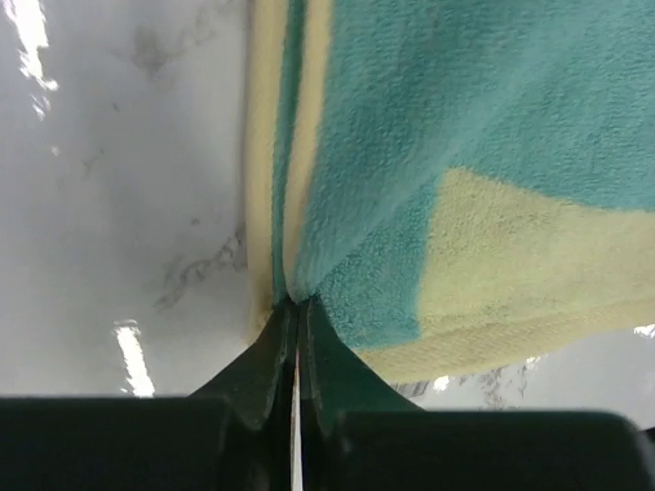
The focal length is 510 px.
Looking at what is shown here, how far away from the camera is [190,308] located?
0.459 feet

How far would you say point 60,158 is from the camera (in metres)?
0.108

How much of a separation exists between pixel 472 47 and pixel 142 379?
12.7cm

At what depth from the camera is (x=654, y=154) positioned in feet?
0.510

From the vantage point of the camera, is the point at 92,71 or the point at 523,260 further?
the point at 523,260

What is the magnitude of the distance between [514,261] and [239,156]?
9.5 cm

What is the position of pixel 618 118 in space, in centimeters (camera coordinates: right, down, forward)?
(8.1, -3.6, 14.5)

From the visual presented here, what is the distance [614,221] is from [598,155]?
2.9 cm

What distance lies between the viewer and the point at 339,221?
0.134 meters

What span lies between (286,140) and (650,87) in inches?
4.05

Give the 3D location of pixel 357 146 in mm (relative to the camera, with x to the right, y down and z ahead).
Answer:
(7, -24, 126)

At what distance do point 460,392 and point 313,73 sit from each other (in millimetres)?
142

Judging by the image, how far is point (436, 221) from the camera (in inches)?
5.71

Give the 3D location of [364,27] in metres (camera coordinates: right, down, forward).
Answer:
(0.008, -0.049, 0.113)

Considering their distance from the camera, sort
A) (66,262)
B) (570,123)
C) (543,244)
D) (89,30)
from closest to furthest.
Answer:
(89,30), (66,262), (570,123), (543,244)

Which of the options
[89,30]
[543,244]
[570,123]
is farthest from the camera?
[543,244]

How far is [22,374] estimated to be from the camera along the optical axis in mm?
133

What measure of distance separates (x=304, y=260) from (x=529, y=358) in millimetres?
111

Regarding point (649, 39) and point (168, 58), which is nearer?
point (168, 58)

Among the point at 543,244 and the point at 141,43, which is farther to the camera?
the point at 543,244

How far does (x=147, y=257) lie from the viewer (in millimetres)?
127

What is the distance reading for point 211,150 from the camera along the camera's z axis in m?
0.118

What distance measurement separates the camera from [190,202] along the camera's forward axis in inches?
4.86
